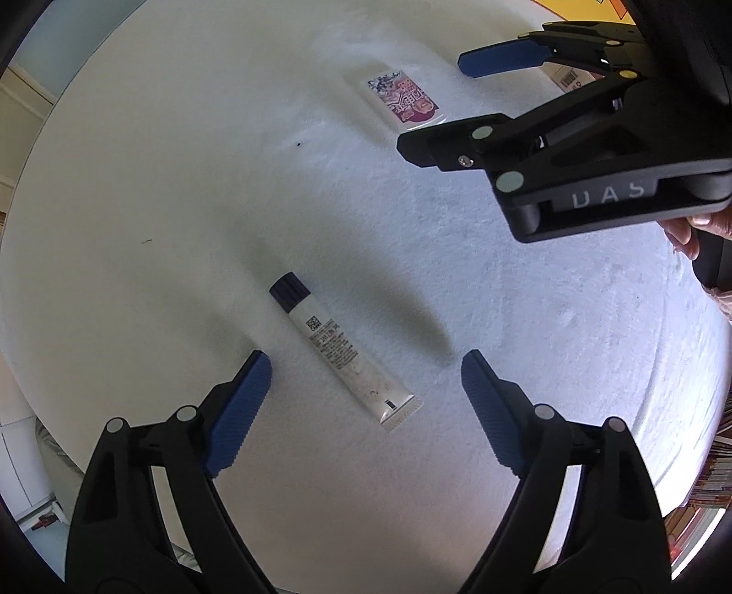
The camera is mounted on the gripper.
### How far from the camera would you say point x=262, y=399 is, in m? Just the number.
0.101

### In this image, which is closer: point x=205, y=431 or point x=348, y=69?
point x=205, y=431

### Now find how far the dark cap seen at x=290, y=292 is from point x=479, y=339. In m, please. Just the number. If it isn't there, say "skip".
0.085

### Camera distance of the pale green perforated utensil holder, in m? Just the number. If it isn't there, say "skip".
skip

